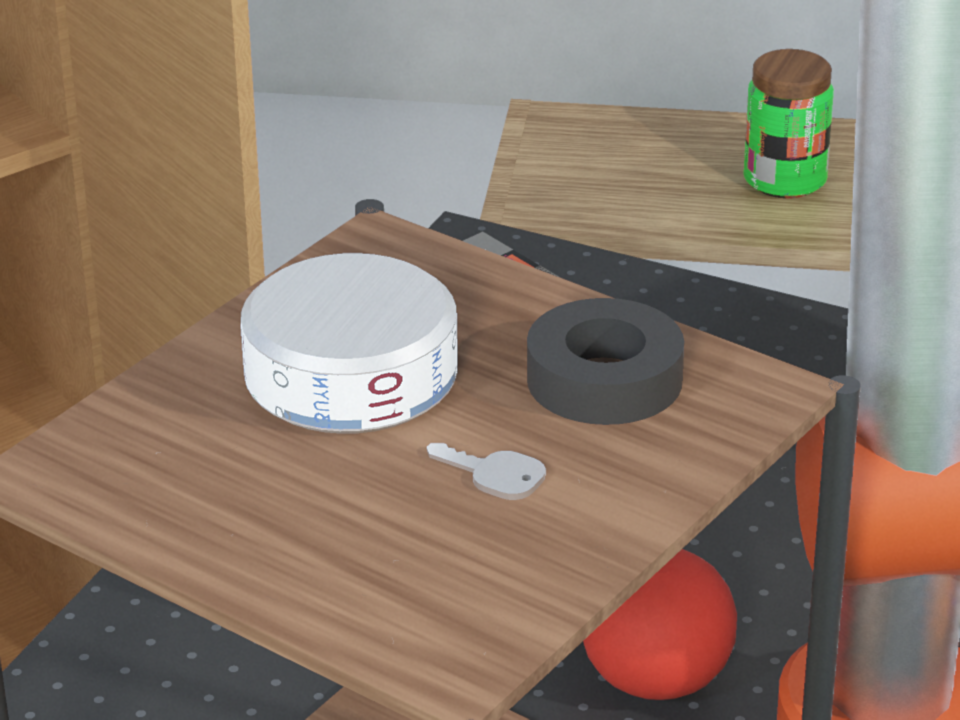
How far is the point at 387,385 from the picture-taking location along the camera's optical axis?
102.1 centimetres

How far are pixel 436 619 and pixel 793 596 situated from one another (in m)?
0.461

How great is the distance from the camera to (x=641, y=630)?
1258mm

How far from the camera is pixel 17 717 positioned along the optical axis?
1.293m

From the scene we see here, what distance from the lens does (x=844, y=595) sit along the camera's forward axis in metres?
1.206

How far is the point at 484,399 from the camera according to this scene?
1.053 meters

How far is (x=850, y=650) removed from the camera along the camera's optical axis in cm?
121.6

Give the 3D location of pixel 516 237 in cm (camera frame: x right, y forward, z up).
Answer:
(2.3, 166.2, 7.7)

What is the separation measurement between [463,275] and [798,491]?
20.1cm

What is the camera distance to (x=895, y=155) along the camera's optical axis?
3.579 feet

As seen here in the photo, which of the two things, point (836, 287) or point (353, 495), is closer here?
point (353, 495)

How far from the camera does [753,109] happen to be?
205.2cm

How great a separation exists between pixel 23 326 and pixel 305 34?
1211mm

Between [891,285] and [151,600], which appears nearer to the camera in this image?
[891,285]

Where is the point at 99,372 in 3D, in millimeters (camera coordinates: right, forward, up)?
(-350, 2445, -12)

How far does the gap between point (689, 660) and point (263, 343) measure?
332 millimetres

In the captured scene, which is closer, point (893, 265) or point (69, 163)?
point (893, 265)
